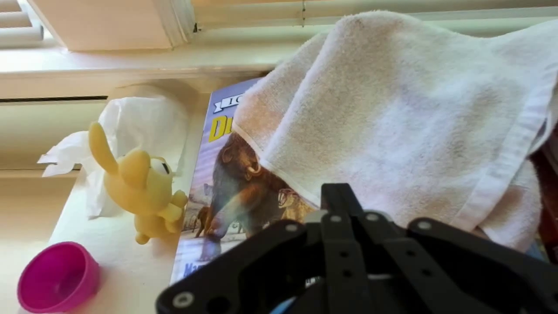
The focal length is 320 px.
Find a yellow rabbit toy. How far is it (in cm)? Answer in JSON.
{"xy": [138, 175], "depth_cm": 23.2}
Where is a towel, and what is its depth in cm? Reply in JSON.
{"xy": [403, 110], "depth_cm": 25.6}
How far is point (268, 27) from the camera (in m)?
0.37
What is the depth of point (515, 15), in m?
0.34
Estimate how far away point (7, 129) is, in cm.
57.3
